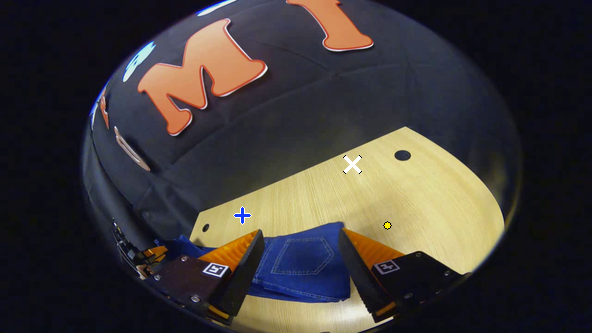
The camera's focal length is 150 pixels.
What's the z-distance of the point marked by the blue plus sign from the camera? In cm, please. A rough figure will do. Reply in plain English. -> That's 52 cm.
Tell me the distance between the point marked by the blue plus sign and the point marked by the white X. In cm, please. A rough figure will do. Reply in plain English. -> Roughly 46 cm.
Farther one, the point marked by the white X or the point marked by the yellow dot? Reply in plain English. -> the point marked by the white X
